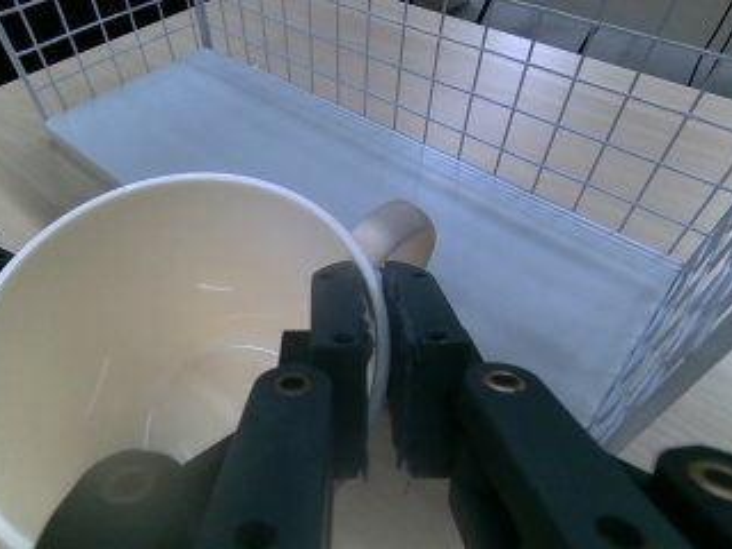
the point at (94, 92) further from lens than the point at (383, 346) Yes
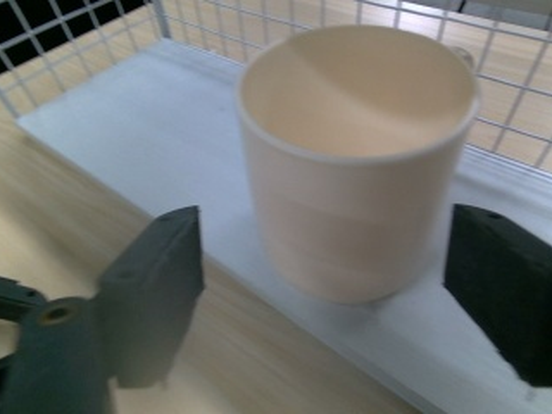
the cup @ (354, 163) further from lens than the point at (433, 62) No
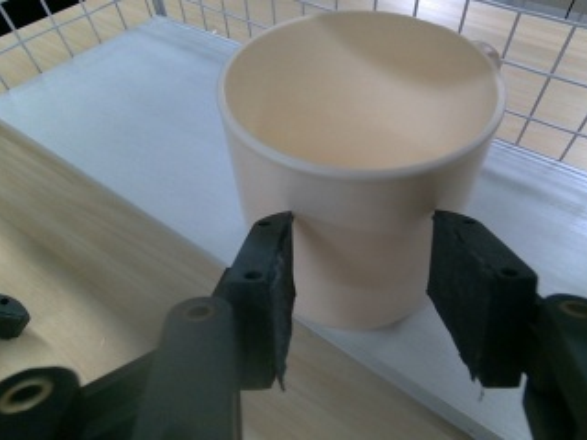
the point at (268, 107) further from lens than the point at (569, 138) No
